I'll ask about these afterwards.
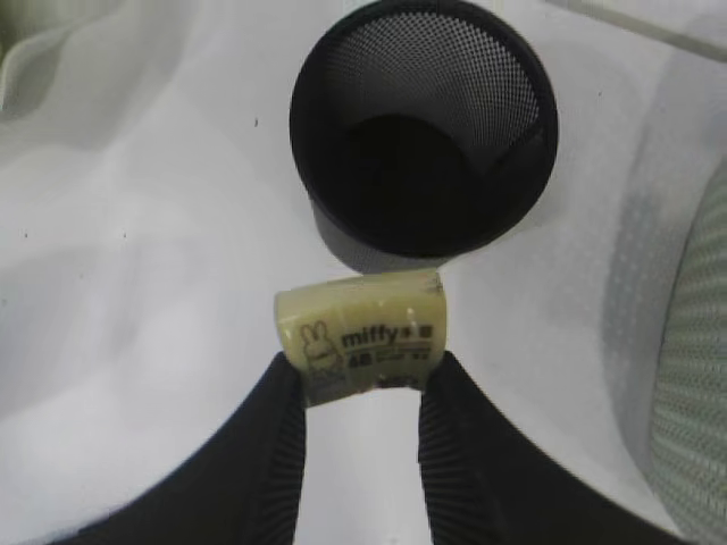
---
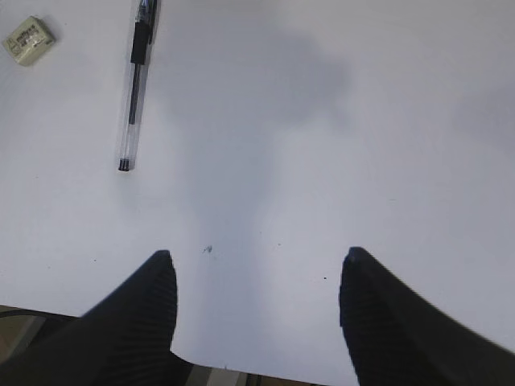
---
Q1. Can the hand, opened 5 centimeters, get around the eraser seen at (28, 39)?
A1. yep

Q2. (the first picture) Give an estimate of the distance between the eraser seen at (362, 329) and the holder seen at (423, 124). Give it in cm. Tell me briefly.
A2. Around 18.5 centimeters.

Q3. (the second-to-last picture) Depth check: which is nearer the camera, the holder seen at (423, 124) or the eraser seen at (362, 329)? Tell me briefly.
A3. The eraser is nearer.

